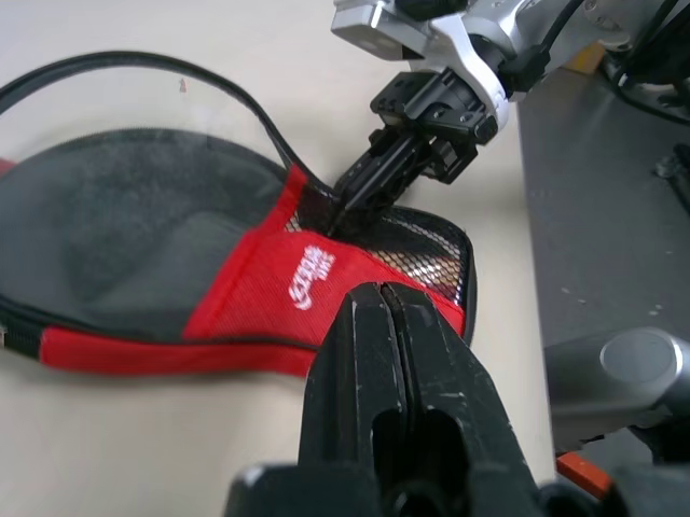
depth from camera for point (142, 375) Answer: ~188 mm
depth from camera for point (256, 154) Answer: ~264 mm
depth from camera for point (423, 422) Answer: ~59 mm
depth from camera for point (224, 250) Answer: ~213 mm
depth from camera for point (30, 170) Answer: ~219 mm
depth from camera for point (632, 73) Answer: ~225 mm
